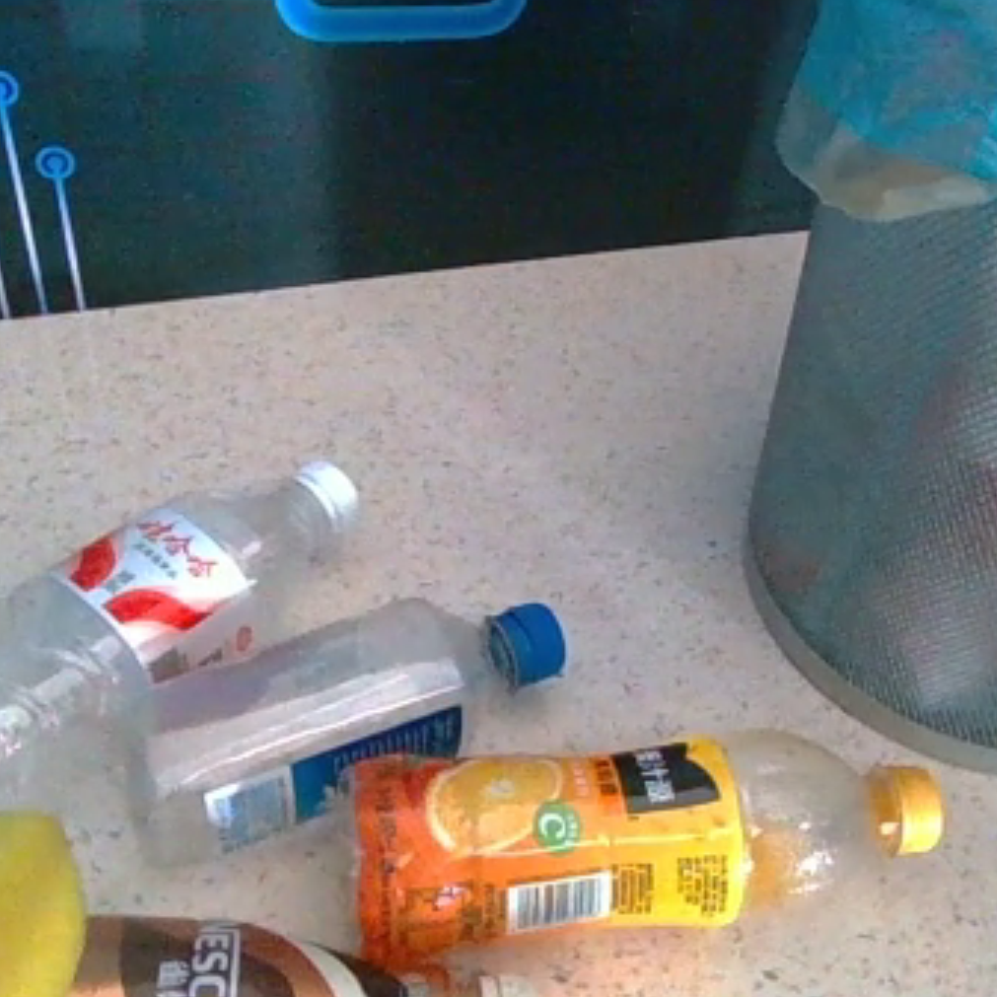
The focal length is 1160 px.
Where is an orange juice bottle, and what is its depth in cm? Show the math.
Position in the image: (699, 829)
Edge pixels: (636, 748), (657, 924)
Apparent size = √((657 - 636)² + (924 - 748)²) = 177 px
Real size ≈ 5.6 cm
Depth = focal length · real size / apparent size = 1160 · 5.6 / 177 = 36.7 cm
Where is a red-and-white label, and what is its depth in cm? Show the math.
Position in the image: (152, 578)
Edge pixels: (117, 533), (228, 656)
Apparent size = √((228 - 117)² + (656 - 533)²) = 166 px
Real size ≈ 6.0 cm
Depth = focal length · real size / apparent size = 1160 · 6.0 / 166 = 41.9 cm
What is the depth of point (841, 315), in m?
0.409
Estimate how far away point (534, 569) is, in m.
0.521
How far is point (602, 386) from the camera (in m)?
0.628
